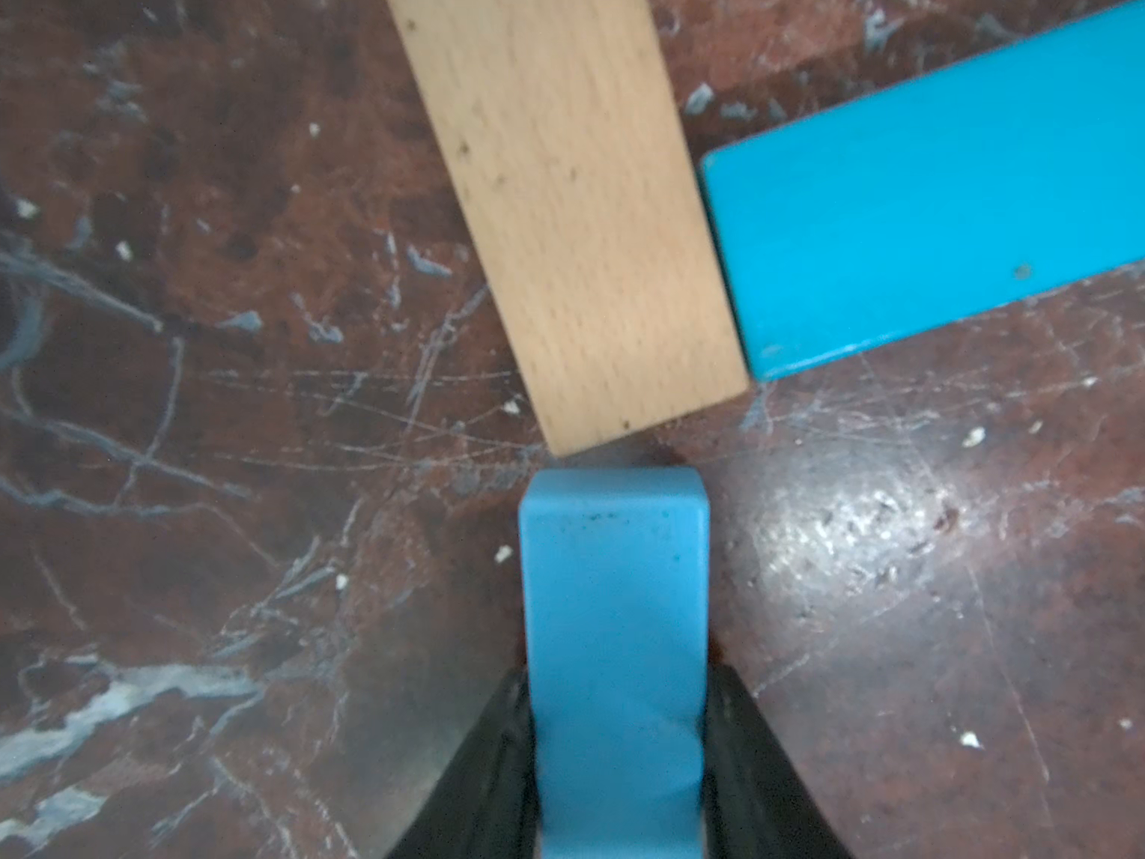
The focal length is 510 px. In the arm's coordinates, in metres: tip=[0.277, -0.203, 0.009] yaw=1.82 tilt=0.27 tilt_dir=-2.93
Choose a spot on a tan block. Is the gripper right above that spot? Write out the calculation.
Tan block: at (573, 193)
Going straight down, the gripper lands at: (619, 691)
Offset right in the picture ≈ -0.006 m
Offset up in the picture ≈ 0.081 m
Picture right, in the arm's axes = (cos(yaw), sin(yaw)) = (cos(1.82), sin(1.82)) = (-0.247, 0.969)
Picture up, in the arm's axes = (-sin(yaw), cos(yaw)) = (-0.969, -0.247)
Move = offset right * picture right + offset up * picture up = -0.006 * (-0.247, 0.969) + 0.081 * (-0.969, -0.247) = (-0.077, -0.026) m
Goal = tip + move = (0.277, -0.203) + (-0.077, -0.026) = (0.200, -0.229) m
Distance to move = sqrt((-0.077)^2 + (-0.026)^2) = 0.081 m
Lined up (within 0.02 m)? 0.081 >= 0.02, so no
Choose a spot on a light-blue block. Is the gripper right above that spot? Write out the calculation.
Light-blue block: at (610, 622)
Going straight down, the gripper lands at: (619, 691)
Offset right in the picture ≈ -0.002 m
Offset up in the picture ≈ 0.022 m
Picture right, in the arm's axes = (cos(yaw), sin(yaw)) = (cos(1.82), sin(1.82)) = (-0.247, 0.969)
Picture up, in the arm's axes = (-sin(yaw), cos(yaw)) = (-0.969, -0.247)
Move = offset right * picture right + offset up * picture up = -0.002 * (-0.247, 0.969) + 0.022 * (-0.969, -0.247) = (-0.021, -0.007) m
Goal = tip + move = (0.277, -0.203) + (-0.021, -0.007) = (0.256, -0.210) m
Distance to move = sqrt((-0.021)^2 + (-0.007)^2) = 0.022 m
Lined up (within 0.02 m)? 0.022 >= 0.02, so no
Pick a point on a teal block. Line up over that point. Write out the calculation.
Teal block: at (991, 169)
Going straight down, the gripper lands at: (619, 691)
Offset right in the picture ≈ 0.047 m
Offset up in the picture ≈ 0.084 m
Picture right, in the arm's axes = (cos(yaw), sin(yaw)) = (cos(1.82), sin(1.82)) = (-0.247, 0.969)
Picture up, in the arm's axes = (-sin(yaw), cos(yaw)) = (-0.969, -0.247)
Move = offset right * picture right + offset up * picture up = 0.047 * (-0.247, 0.969) + 0.084 * (-0.969, -0.247) = (-0.093, 0.025) m
Goal = tip + move = (0.277, -0.203) + (-0.093, 0.025) = (0.184, -0.178) m
Distance to move = sqrt((-0.093)^2 + 0.025^2) = 0.096 m
Lined up to begin with (within 0.02 m)? 0.096 >= 0.02, so no
